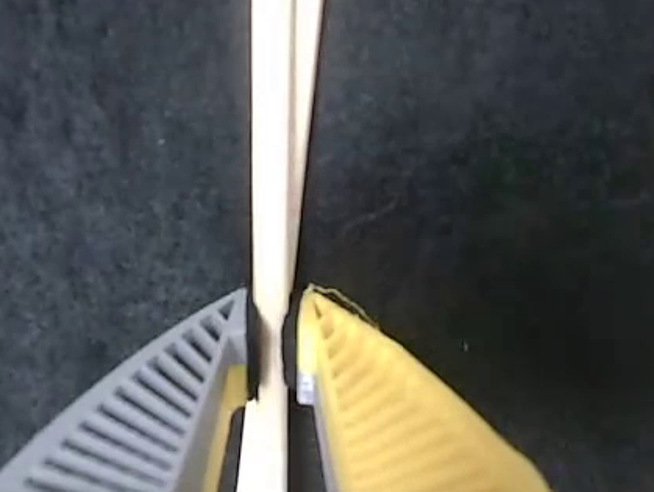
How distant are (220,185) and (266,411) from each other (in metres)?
0.046

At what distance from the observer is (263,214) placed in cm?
13.9

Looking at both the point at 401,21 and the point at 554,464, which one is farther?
the point at 554,464

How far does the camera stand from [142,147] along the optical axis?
0.138m

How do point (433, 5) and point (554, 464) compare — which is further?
point (554, 464)

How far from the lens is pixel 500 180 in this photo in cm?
13.2

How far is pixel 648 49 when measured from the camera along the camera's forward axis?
0.404 feet

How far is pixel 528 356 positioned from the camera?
5.60 inches

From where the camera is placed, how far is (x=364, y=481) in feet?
0.296

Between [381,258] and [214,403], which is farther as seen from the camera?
[381,258]

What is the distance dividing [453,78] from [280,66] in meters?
0.031

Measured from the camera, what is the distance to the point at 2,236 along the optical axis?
0.477ft

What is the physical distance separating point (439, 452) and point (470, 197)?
0.178 feet

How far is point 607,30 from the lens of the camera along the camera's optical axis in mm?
122

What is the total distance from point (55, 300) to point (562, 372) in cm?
10.5

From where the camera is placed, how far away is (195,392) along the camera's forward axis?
0.103 metres

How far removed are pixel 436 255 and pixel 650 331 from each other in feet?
0.142

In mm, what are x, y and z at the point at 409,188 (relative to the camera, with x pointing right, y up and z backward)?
(16, 11, -133)

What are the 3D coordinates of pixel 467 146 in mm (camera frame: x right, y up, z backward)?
(26, 18, -130)

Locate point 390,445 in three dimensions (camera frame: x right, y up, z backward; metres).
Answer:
(0.008, -0.026, -0.096)

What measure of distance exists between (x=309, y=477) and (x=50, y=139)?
8.7cm
